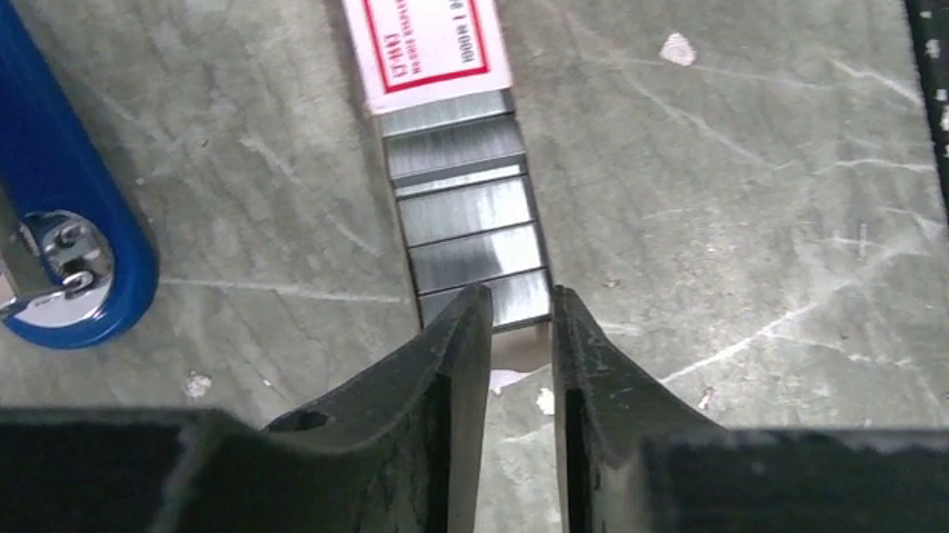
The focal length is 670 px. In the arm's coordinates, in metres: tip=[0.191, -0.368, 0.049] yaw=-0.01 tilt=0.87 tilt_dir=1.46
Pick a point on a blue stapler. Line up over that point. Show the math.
Blue stapler: pixel (25, 241)
Spot straight below the gripper: (512, 281)
Gap right in the picture ≈ -0.111 m
Gap up in the picture ≈ 0.011 m
Picture right, in the arm's axes = (cos(yaw), sin(yaw)) = (cos(-0.01), sin(-0.01)) = (1.000, -0.010)
Picture up, in the arm's axes = (-sin(yaw), cos(yaw)) = (0.010, 1.000)
Move = gap right · picture right + gap up · picture up = -0.111 · (1.000, -0.010) + 0.011 · (0.010, 1.000) = (-0.111, 0.012) m
New position = tip + move = (0.191, -0.368) + (-0.111, 0.012) = (0.080, -0.356) m
Length of the move = √((-0.111)² + 0.012²) = 0.112 m
Lined up before moving (within 0.02 m)? 0.112 ≥ 0.02, so no
